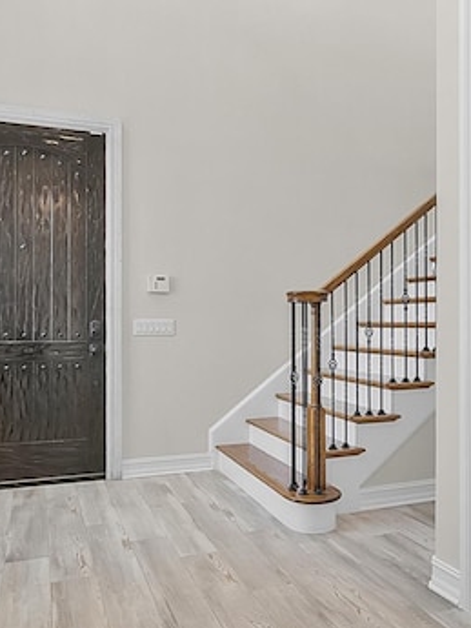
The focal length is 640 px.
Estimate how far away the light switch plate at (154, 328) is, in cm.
421.1
